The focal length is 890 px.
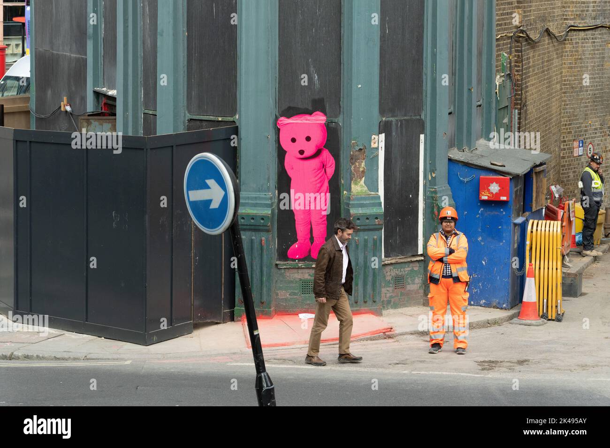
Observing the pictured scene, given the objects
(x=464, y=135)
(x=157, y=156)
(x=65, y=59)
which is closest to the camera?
(x=157, y=156)

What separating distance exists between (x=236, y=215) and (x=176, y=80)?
6.86 meters

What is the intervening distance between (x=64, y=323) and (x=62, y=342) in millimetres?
616

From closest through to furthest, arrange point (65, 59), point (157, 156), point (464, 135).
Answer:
1. point (157, 156)
2. point (464, 135)
3. point (65, 59)

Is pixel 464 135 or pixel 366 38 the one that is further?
pixel 464 135

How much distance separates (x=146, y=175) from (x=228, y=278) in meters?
2.28

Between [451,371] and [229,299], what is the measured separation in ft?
12.1

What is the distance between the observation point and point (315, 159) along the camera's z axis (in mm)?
12883

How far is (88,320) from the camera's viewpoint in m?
12.1

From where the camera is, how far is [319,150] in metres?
12.9

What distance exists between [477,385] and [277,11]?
596cm

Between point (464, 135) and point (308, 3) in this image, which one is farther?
point (464, 135)

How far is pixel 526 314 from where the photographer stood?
13422 mm

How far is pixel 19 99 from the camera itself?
21453 mm

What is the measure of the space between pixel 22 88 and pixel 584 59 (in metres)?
13.9

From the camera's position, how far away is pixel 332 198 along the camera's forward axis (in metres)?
13.0

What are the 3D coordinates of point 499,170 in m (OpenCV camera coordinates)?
(2.95, -0.81, 13.59)

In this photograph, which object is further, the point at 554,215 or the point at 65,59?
the point at 65,59

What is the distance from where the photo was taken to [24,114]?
70.0ft

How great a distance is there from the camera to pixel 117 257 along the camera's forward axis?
38.6 feet

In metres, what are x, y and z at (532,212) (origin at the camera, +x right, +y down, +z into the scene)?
(3.66, -0.19, 14.41)

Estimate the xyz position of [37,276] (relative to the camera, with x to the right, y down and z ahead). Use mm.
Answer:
(-3763, 743, 12594)

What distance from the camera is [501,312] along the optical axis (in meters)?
13.6
